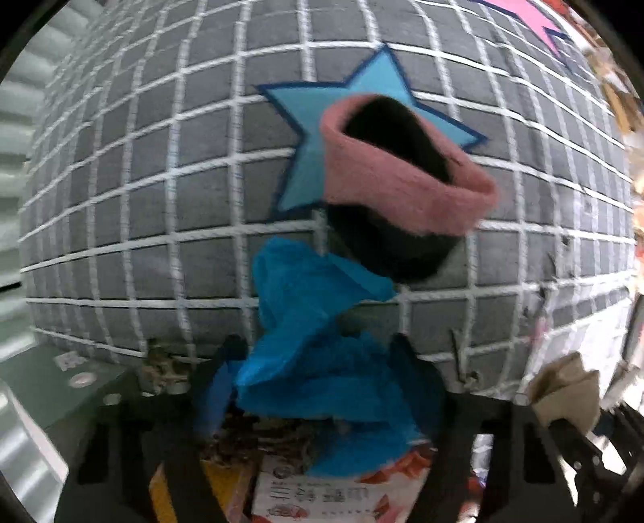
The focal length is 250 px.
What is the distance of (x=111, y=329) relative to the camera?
0.420 ft

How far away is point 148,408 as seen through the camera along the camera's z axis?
0.203 ft

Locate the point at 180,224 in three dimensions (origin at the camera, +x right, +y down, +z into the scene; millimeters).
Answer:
(-70, -26, 113)

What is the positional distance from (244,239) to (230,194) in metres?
0.02

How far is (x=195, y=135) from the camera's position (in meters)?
0.10

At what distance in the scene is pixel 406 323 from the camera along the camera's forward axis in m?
0.12

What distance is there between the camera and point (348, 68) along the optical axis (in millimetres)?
94

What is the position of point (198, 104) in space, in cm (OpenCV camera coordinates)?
(-6.4, -9.3, 10.1)

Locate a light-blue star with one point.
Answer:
(315,134)

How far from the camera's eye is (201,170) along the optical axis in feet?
0.35

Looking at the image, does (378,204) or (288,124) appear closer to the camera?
(378,204)

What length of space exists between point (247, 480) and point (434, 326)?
5.99 inches

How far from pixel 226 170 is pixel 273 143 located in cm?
2.7

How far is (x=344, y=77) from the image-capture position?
0.314 feet

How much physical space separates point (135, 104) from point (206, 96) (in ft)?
0.20

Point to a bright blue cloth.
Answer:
(322, 354)

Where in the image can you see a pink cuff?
(403,177)

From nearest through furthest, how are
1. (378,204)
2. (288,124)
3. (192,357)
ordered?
(378,204)
(288,124)
(192,357)

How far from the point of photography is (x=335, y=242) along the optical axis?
0.11 m

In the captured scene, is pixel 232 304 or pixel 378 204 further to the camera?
pixel 232 304
